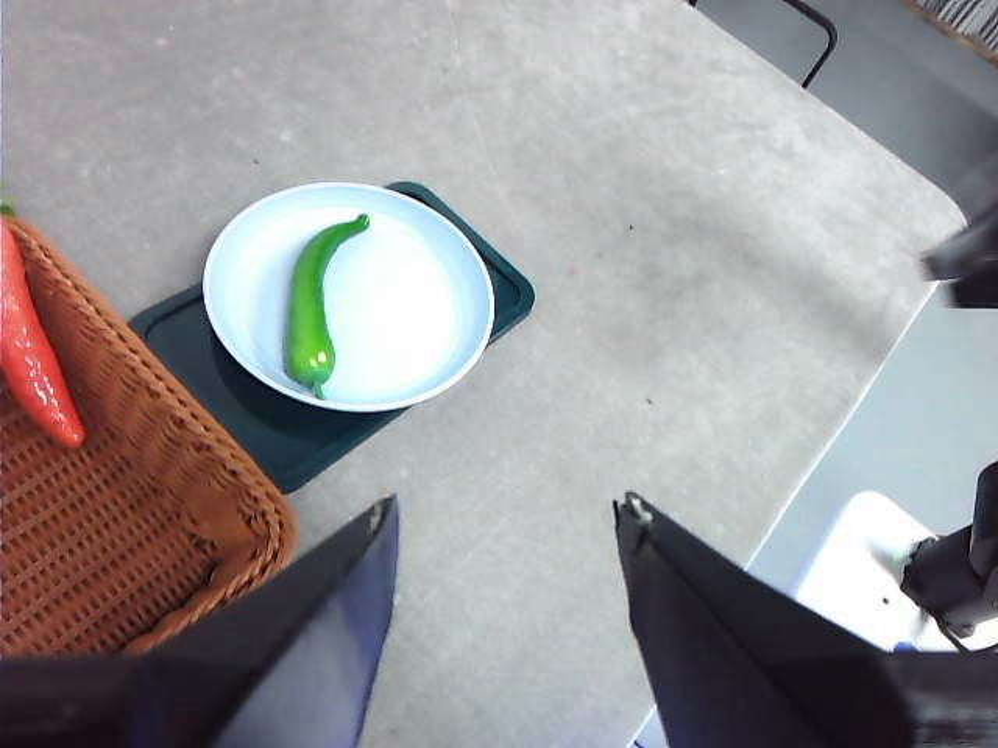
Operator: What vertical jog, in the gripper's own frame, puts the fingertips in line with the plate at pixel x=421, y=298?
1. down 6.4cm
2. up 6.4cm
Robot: 1
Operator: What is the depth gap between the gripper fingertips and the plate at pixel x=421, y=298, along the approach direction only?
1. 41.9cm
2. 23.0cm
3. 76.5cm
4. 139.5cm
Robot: 1
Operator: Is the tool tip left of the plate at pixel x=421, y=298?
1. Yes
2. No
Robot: 2
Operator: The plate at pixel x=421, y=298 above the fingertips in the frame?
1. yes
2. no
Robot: 1
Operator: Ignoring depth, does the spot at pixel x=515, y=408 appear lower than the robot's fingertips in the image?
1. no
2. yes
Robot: 1
